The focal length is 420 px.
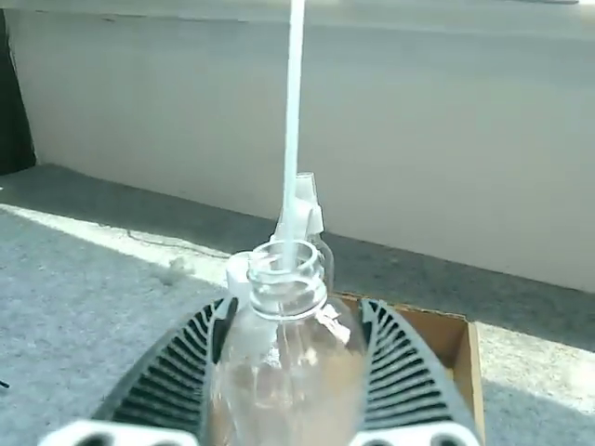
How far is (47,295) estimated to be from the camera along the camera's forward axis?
1.265ft

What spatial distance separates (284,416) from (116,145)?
0.61 metres

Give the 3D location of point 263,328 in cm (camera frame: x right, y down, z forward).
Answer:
(-1.2, 2.8, 11.2)

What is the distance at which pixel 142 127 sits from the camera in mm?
589

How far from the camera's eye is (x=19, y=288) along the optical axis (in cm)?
39.3

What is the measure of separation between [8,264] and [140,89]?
0.27 metres

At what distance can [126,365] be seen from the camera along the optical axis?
0.31 metres

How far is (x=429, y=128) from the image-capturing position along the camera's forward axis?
43.0cm

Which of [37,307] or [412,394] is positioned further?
[37,307]

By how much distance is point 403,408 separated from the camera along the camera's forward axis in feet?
0.28

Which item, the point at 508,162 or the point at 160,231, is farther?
the point at 160,231

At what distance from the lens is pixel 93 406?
0.28 meters

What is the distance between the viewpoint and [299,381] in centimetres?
10.7

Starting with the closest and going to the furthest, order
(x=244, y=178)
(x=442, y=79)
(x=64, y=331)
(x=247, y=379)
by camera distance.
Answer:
(x=247, y=379), (x=64, y=331), (x=442, y=79), (x=244, y=178)

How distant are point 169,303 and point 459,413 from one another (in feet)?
1.12

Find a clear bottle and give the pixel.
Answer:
(284,381)

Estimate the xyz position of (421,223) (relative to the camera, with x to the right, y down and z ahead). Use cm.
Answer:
(12.8, 0.0, 47.2)

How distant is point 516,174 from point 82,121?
596mm
